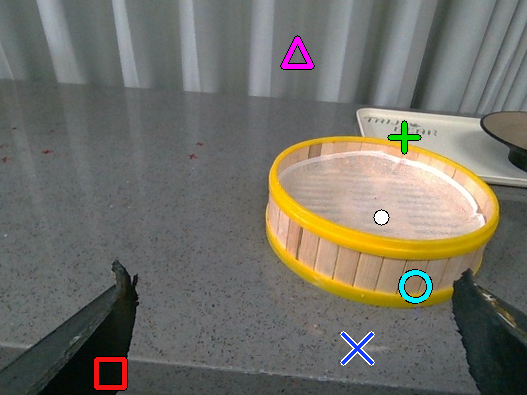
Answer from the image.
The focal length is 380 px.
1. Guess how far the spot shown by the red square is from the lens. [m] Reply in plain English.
The camera is 0.081 m from the spot shown by the red square.
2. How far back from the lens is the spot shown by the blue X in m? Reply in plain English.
Around 0.282 m.
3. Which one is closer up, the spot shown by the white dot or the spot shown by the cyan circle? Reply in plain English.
I'd say the spot shown by the cyan circle.
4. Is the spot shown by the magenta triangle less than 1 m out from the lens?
Yes
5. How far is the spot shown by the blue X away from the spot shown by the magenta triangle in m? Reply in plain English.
~0.675 m
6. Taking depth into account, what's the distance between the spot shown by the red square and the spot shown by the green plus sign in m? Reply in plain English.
About 0.691 m.
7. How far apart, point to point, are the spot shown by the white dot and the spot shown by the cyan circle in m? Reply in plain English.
Best guess: 0.095 m.
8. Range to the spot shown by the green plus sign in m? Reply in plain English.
The depth is 0.692 m.
